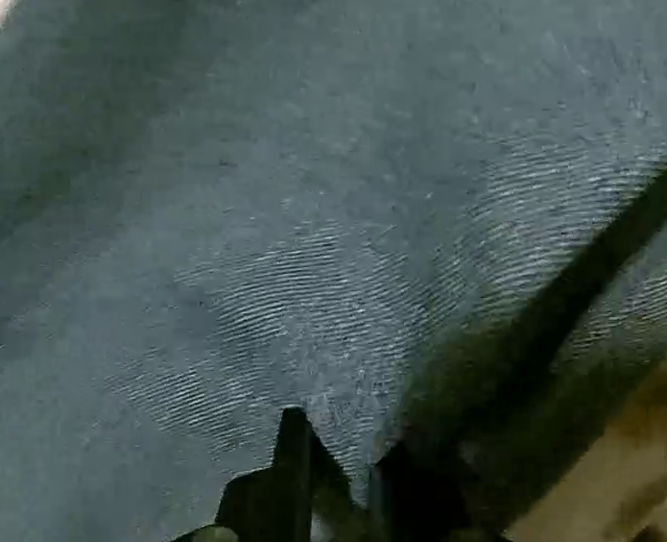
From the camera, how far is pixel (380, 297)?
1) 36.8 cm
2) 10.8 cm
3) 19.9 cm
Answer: 2
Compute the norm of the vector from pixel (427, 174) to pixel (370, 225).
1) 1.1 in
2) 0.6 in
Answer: 2
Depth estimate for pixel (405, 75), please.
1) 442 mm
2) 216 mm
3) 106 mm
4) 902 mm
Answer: 3
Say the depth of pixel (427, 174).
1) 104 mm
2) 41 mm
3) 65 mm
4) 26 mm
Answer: 1
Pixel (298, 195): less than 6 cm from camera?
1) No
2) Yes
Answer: 1
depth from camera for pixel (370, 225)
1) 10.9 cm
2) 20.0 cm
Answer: 1
